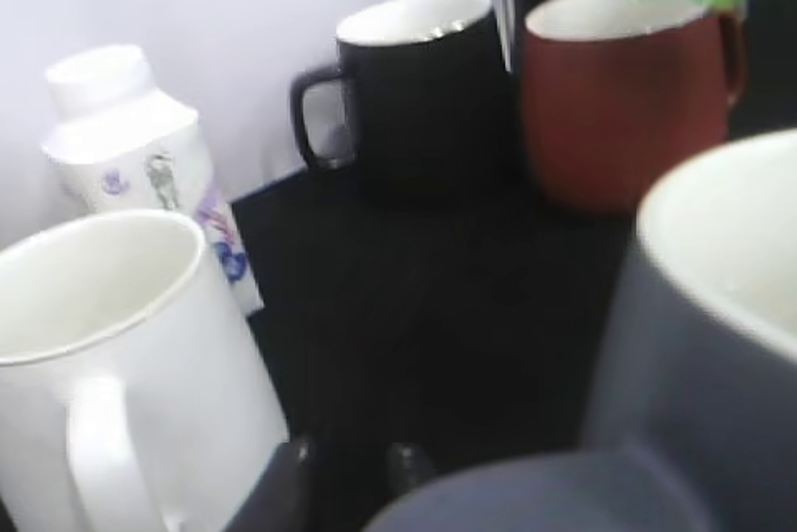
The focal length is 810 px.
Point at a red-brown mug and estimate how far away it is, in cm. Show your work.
Position in the image: (622, 87)
Edges: (521, 96), (738, 96)
Size in pixels = 738 - 521 = 217 px
True size ≈ 9.4 cm
Depth = focal length × true size / size in pixels = 810 × 9.4 / 217 = 35.1 cm
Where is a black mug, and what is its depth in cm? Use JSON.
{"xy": [439, 87], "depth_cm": 39.0}
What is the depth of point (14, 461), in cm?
22.2
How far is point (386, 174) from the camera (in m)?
0.419
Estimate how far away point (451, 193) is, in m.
0.410
